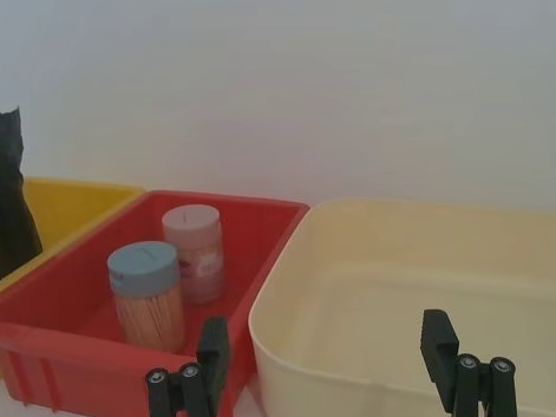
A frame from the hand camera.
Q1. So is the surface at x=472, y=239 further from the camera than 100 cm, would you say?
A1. no

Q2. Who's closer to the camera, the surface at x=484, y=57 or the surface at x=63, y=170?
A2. the surface at x=484, y=57

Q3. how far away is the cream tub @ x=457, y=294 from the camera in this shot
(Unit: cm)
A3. 43.7 cm

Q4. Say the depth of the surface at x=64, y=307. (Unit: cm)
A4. 38.1 cm

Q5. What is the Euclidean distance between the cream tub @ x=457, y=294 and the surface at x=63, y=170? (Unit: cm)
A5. 50.4 cm

